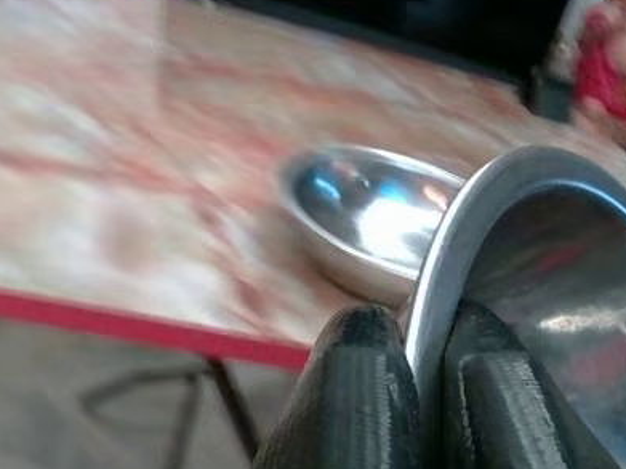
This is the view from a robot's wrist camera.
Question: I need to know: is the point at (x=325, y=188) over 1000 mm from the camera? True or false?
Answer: False

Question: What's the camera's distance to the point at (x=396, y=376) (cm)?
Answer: About 6.7 cm

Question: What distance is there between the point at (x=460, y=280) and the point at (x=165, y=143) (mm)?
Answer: About 435 mm

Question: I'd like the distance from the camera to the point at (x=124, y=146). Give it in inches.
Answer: About 18.8 in

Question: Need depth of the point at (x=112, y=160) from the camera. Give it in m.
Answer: About 0.454 m

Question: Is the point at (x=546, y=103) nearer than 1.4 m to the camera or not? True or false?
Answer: True

